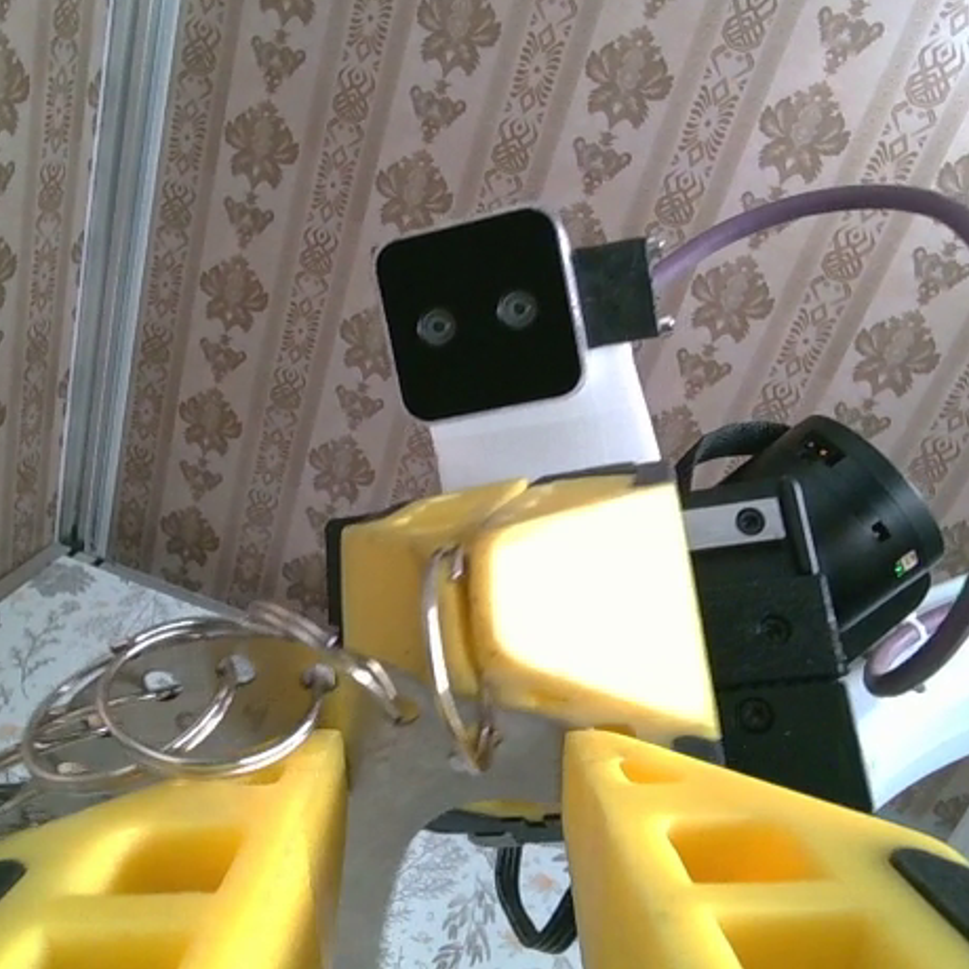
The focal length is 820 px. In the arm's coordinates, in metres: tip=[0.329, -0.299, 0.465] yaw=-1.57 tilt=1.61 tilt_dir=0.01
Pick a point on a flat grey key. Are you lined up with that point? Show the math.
Flat grey key: at (367, 833)
Where the gripper would land if lowered straight down: (456, 767)
Gap right in the picture ≈ -0.007 m
Gap up in the picture ≈ 0.001 m
Picture right, in the arm's axes = (cos(yaw), sin(yaw)) = (cos(-1.57), sin(-1.57)) = (0.001, -1.000)
Picture up, in the arm's axes = (-sin(yaw), cos(yaw)) = (1.000, 0.001)
Move = gap right × picture right + gap up × picture up = -0.007 × (0.001, -1.000) + 0.001 × (1.000, 0.001) = (0.001, 0.007) m
New position = tip + move = (0.329, -0.299) + (0.001, 0.007) = (0.330, -0.292) m
Distance to move = √(0.001² + 0.007²) = 0.007 m
Lined up (within 0.02 m)? 0.007 < 0.02, so yes
